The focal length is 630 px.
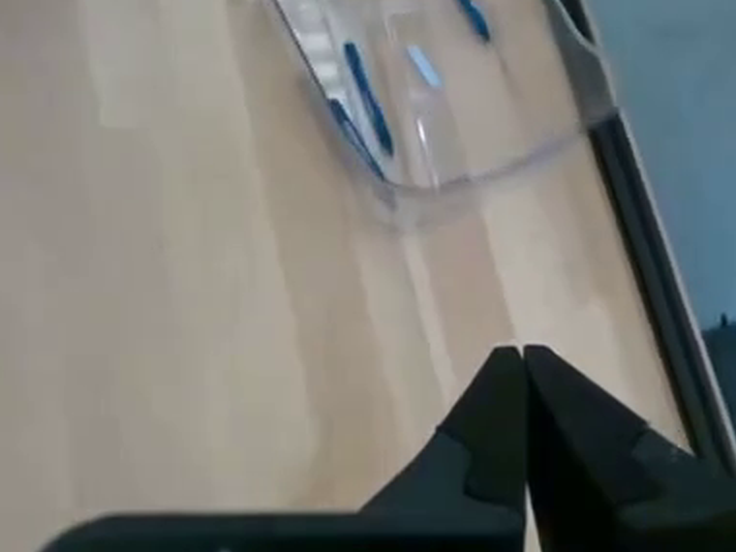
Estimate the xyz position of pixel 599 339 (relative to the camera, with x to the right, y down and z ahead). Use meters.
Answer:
(0.161, 0.045, 0.423)

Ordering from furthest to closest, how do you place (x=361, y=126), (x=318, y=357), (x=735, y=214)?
1. (x=735, y=214)
2. (x=361, y=126)
3. (x=318, y=357)

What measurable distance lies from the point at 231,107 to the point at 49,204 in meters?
0.127

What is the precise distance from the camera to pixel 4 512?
0.381 metres

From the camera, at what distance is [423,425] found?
40.4 centimetres

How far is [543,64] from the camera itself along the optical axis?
46.7 centimetres

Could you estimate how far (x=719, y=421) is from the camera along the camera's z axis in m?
0.401

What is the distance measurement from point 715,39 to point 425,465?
5.786ft

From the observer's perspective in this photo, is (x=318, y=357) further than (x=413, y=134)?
No

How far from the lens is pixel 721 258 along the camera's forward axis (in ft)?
4.445

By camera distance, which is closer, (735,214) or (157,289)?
(157,289)

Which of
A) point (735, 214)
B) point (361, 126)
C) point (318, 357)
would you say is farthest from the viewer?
point (735, 214)

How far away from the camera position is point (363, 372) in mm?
409

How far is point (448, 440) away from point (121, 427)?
14.29 inches

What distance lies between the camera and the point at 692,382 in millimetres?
405

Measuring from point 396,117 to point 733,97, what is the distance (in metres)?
1.366

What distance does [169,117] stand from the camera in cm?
43.8

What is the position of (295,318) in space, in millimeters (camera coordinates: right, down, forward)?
(-45, 27, 414)

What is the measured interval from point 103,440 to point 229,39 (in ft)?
0.897

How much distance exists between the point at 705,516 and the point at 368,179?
396mm

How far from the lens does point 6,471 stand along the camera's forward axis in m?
0.386

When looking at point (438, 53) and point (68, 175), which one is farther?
point (438, 53)

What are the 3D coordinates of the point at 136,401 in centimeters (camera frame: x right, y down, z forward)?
(-13.5, 7.4, 39.8)
